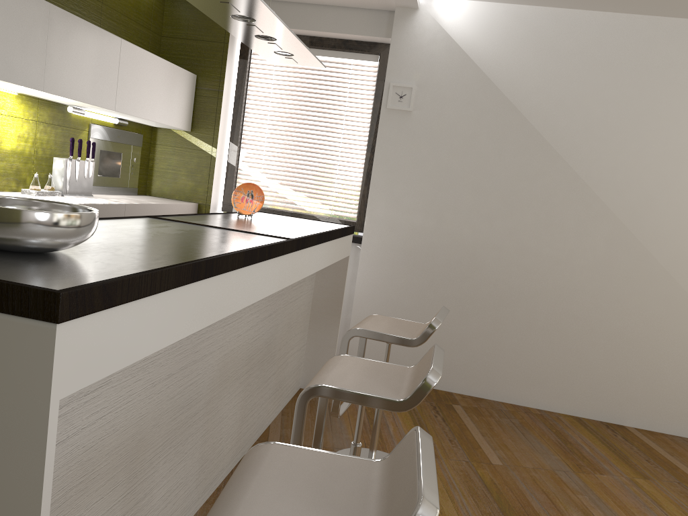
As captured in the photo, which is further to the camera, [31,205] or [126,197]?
[126,197]

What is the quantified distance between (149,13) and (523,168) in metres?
2.95

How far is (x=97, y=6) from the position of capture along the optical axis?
12.5 ft

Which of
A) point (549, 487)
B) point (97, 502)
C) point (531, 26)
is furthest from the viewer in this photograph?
point (531, 26)

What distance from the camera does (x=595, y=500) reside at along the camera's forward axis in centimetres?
298

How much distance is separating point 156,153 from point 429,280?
2.37 m

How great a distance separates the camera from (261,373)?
3020 mm

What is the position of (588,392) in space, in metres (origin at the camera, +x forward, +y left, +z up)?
(4.19, -1.72, -0.94)

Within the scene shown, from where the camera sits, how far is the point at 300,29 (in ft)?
14.6

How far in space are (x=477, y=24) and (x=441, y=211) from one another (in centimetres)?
131

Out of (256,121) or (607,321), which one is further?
(256,121)

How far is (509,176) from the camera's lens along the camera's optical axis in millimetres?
4153

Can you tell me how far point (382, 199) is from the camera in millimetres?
4329

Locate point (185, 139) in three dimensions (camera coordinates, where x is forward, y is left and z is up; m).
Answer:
(4.68, 1.25, 0.93)

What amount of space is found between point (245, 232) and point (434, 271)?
2.15 m

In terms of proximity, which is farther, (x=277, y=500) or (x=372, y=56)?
(x=372, y=56)

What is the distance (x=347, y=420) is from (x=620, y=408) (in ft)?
6.59

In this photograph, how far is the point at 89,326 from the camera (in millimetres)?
1087

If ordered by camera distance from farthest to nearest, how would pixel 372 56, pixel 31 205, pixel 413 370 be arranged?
pixel 372 56 > pixel 413 370 > pixel 31 205

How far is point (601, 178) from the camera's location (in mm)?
4046

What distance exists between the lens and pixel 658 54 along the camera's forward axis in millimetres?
3912

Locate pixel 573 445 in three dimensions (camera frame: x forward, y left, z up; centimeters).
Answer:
(368, -142, -115)

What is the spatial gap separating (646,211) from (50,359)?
396 cm
